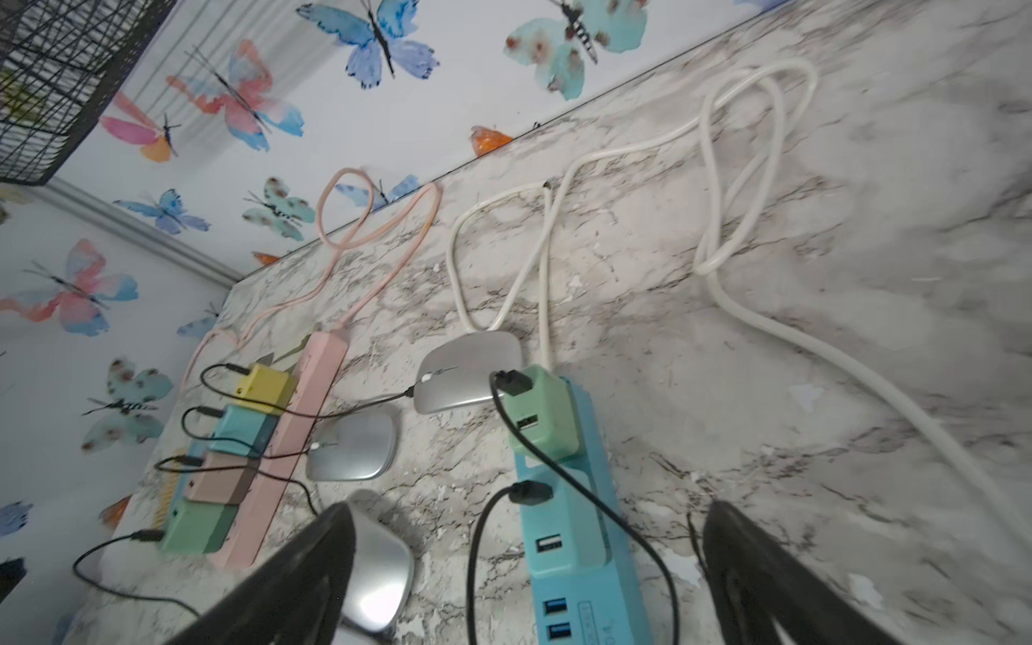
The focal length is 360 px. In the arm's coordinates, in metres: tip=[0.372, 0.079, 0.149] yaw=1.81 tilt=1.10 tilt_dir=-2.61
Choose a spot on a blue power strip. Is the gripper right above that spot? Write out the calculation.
Blue power strip: pixel (600, 595)
Spot straight below the gripper: (640, 547)
Gap right in the image ≈ -0.015 m
Gap up in the image ≈ -0.019 m
Image right, in the arm's axes = (cos(yaw), sin(yaw)) = (cos(1.81), sin(1.81)) = (-0.237, 0.972)
Image up, in the arm's axes = (-sin(yaw), cos(yaw)) = (-0.972, -0.237)
Move = gap right * image right + gap up * image up = -0.015 * (-0.237, 0.972) + (-0.019) * (-0.972, -0.237) = (0.022, -0.010) m
Goal = tip + move = (0.372, 0.079) + (0.022, -0.010) = (0.394, 0.069) m
Distance to move = sqrt(0.022^2 + (-0.010)^2) = 0.024 m
Lined up (within 0.02 m)? 0.024 >= 0.02, so no
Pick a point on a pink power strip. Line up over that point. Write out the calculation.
Pink power strip: pixel (321, 368)
Spot straight below the gripper: (640, 547)
Gap right in the image ≈ -0.326 m
Gap up in the image ≈ 0.164 m
Image right, in the arm's axes = (cos(yaw), sin(yaw)) = (cos(1.81), sin(1.81)) = (-0.237, 0.972)
Image up, in the arm's axes = (-sin(yaw), cos(yaw)) = (-0.972, -0.237)
Move = gap right * image right + gap up * image up = -0.326 * (-0.237, 0.972) + 0.164 * (-0.972, -0.237) = (-0.082, -0.356) m
Goal = tip + move = (0.372, 0.079) + (-0.082, -0.356) = (0.290, -0.277) m
Distance to move = sqrt((-0.082)^2 + (-0.356)^2) = 0.365 m
Already lined up (within 0.02 m)? 0.365 >= 0.02, so no
